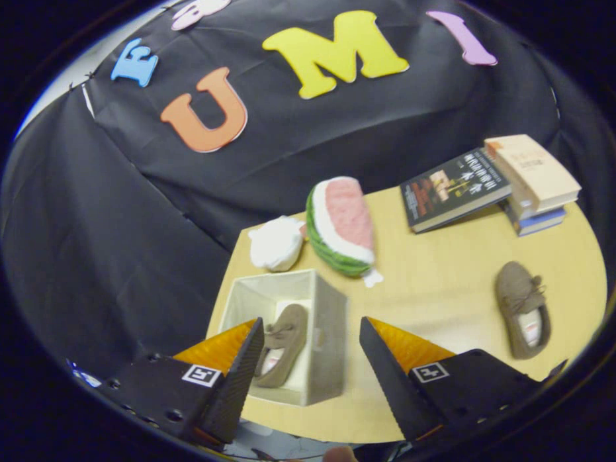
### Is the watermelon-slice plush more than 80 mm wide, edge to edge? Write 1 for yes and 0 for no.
1

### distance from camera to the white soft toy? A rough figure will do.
Maybe 524 mm.

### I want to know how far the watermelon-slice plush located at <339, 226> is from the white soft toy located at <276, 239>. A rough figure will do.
Somewhere around 174 mm.

